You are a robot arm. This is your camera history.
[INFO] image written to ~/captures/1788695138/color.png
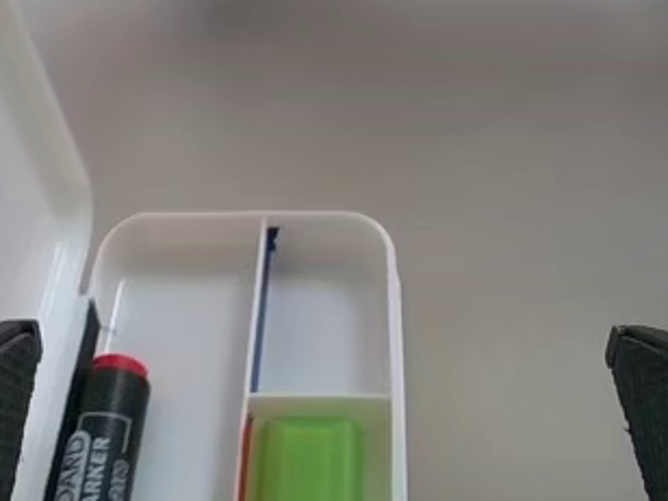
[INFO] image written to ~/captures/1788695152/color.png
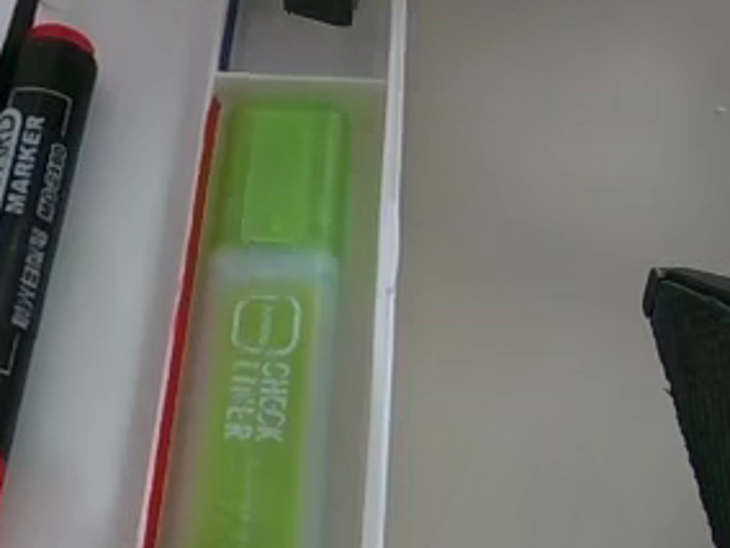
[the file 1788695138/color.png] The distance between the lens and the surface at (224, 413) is 22 centimetres.
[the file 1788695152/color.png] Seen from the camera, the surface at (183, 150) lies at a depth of 21 centimetres.
